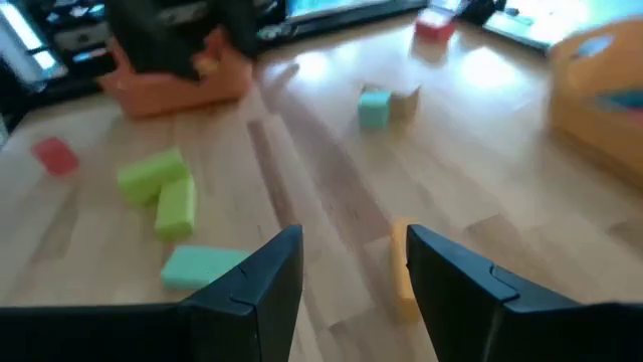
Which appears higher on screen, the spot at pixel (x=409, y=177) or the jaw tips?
In the photo, the spot at pixel (x=409, y=177) appears higher than the jaw tips.
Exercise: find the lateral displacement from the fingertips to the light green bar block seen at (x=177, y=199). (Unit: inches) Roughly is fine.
6 inches to the left, more or less.
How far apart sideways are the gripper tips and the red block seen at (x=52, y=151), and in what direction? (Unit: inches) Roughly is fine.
12 inches to the left, approximately.
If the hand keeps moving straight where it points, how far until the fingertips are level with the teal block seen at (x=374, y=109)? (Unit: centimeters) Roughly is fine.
Close to 26 centimeters.
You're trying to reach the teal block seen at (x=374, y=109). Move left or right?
I'm going with right.
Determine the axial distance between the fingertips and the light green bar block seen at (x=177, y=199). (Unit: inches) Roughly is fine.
About 7 inches.
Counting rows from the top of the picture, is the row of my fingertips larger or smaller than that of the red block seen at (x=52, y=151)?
The row number is larger for the fingertips.
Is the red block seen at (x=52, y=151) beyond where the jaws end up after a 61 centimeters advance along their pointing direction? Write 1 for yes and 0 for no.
0
